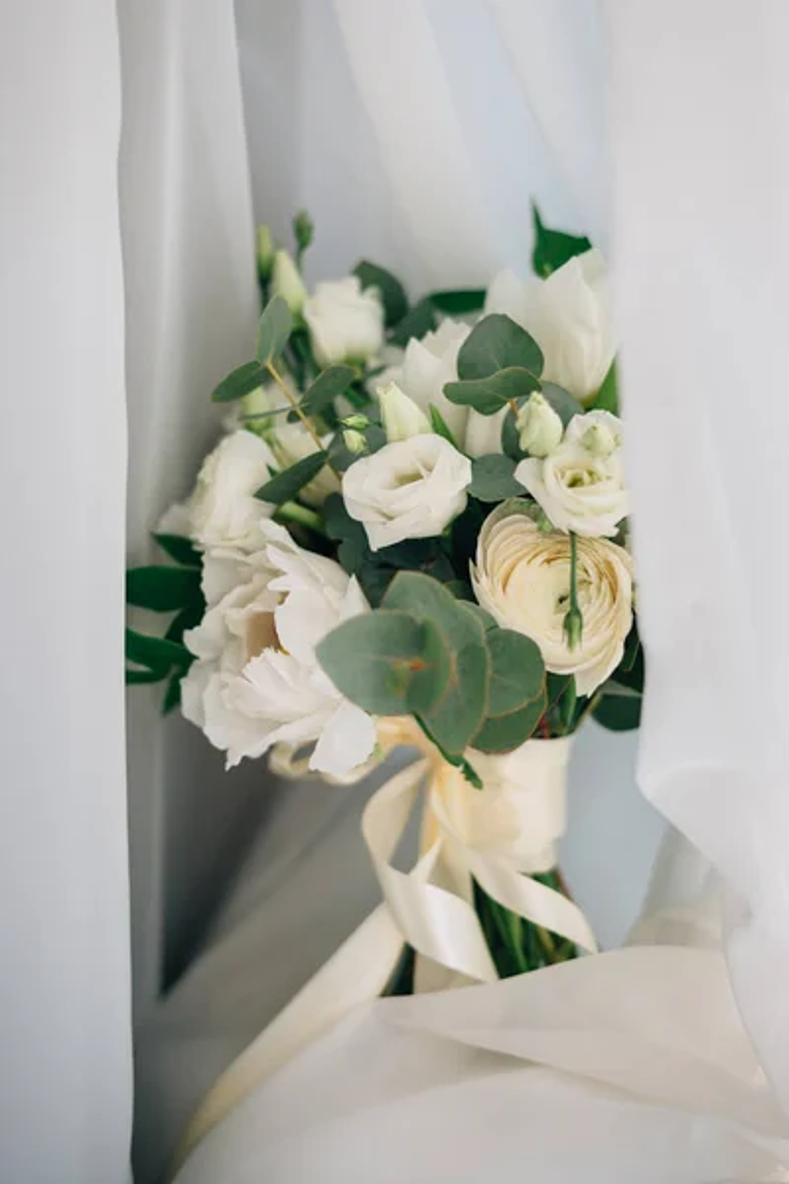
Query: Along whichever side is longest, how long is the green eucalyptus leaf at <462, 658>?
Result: 6.6 centimetres.
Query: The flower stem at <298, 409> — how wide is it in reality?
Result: 0.3 centimetres.
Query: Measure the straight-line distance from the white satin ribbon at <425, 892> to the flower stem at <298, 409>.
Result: 23.9 centimetres.
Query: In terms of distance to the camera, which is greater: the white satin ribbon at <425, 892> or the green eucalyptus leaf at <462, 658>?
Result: The white satin ribbon.
